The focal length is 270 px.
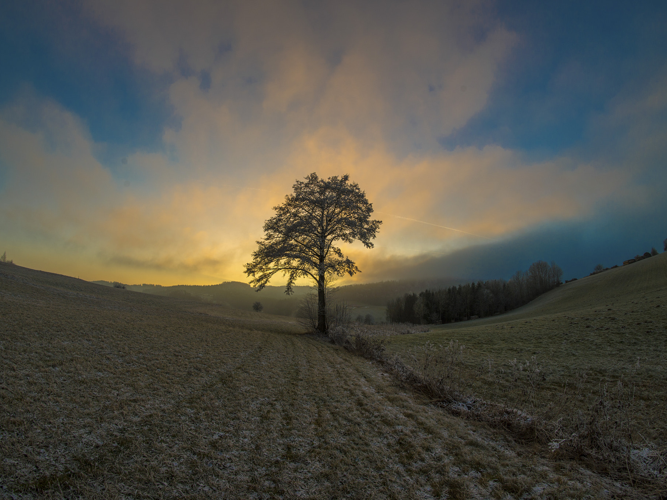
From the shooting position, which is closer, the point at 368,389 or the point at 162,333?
the point at 368,389

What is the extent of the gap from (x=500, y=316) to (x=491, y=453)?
6056 centimetres

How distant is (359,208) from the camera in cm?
1995

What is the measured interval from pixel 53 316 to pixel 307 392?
13196 millimetres

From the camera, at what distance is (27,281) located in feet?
77.9

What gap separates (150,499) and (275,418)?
283 cm

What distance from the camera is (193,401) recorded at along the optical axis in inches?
240

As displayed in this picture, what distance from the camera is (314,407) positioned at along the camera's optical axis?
258 inches

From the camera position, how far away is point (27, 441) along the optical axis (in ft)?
12.5

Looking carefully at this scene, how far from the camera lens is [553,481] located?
13.9 feet

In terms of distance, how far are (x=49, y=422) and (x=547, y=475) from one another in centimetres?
833

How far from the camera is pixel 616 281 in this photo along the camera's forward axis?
167ft

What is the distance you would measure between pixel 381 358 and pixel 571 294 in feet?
192

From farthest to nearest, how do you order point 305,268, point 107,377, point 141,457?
point 305,268, point 107,377, point 141,457

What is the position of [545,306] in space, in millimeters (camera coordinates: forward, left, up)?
(50395, -38497, -10305)

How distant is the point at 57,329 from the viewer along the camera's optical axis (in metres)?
9.93

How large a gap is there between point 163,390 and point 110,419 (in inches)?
65.5

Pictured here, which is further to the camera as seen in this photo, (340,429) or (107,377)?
(107,377)

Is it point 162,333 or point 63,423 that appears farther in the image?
point 162,333

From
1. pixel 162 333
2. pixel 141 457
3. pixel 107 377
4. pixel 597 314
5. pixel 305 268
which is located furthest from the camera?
pixel 597 314

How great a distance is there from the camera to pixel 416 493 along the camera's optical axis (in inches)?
151

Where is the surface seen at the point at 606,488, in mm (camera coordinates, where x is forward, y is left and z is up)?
(4110, -4019, -3524)

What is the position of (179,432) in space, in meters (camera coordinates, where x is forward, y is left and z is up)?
(4.75, 2.81, -3.32)
